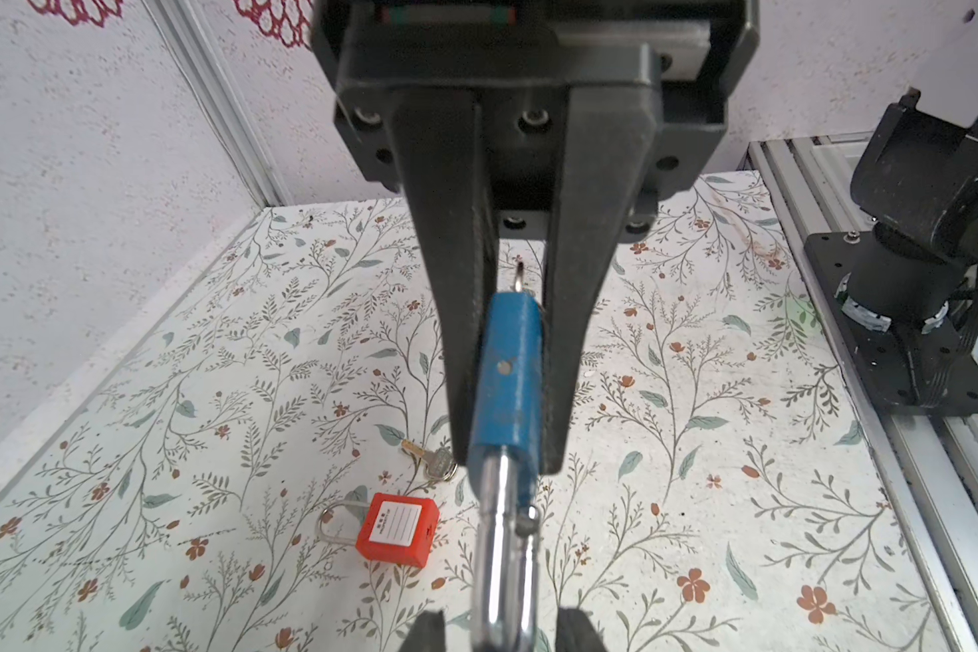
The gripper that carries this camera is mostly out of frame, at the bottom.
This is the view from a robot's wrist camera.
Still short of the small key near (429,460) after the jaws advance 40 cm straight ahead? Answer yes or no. no
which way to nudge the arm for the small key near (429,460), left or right Relative to the end effector, the small key near (429,460) falls on the left.
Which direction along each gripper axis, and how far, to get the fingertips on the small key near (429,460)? The hand-frame displacement from the fingertips to the small key near (429,460) is 5.1 cm to the left, 12.3 cm down and 22.6 cm forward.
